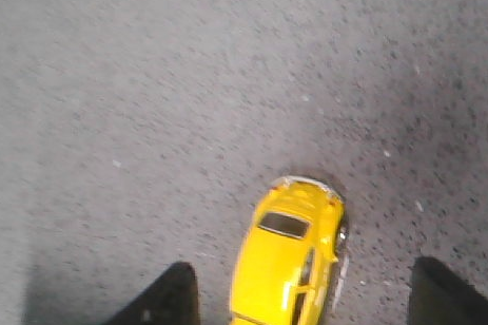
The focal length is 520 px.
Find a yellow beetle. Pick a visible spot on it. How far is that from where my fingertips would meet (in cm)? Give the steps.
Where the fingertips would meet: at (297, 322), depth ~ 11.6 cm
Yellow beetle: at (294, 242), depth ~ 24.3 cm
Forward = object depth - fingertip depth = 24.3 - 11.6 = 12.7 cm
Right of the fingertips ~ -0.2 cm
Down from the fingertips ~ -0.1 cm
Straight-line distance = sqrt(forward**2 + right**2 + down**2) = sqrt(12.7**2 + (-0.2)**2 + (-0.1)**2) = 12.7 cm
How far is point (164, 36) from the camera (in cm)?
33.0
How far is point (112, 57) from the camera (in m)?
0.348
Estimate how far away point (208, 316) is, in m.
0.305
